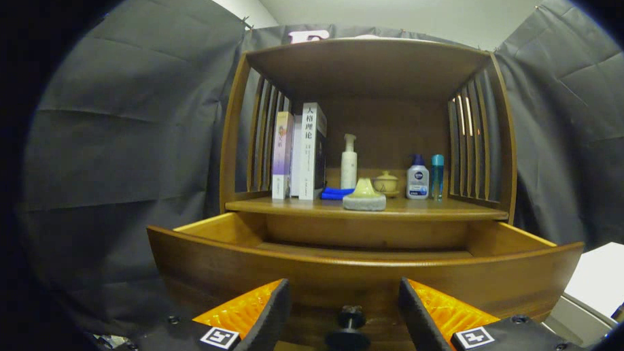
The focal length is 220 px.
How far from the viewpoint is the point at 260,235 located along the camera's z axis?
492mm

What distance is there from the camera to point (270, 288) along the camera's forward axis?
4.89 inches

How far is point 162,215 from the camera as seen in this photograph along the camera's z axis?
2.481ft

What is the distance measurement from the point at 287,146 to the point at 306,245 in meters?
0.271

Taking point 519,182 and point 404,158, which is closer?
point 404,158

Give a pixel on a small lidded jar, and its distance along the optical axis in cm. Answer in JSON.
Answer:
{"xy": [387, 183], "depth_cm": 56.6}

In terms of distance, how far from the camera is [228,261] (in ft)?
0.550

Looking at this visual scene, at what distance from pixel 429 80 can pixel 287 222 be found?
0.557 metres

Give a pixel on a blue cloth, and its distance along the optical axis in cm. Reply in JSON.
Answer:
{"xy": [336, 193], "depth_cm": 52.9}

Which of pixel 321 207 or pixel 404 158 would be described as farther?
pixel 404 158

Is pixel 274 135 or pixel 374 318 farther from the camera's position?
pixel 274 135

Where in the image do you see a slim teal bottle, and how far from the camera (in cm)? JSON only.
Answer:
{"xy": [437, 176], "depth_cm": 54.0}

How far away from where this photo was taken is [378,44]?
375mm

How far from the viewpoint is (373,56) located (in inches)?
16.77

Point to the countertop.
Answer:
(453, 209)

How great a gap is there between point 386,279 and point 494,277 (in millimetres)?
94

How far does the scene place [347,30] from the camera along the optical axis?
50.77 inches

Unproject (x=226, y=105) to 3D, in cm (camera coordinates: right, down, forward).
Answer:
(-45.1, -41.8, 104.5)

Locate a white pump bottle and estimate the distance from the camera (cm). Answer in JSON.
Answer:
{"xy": [349, 162], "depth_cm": 58.6}

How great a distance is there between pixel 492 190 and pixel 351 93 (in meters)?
0.515

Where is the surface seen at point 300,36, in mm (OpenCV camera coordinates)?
(-140, -1139, 1295)

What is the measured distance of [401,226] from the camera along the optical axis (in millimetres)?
436
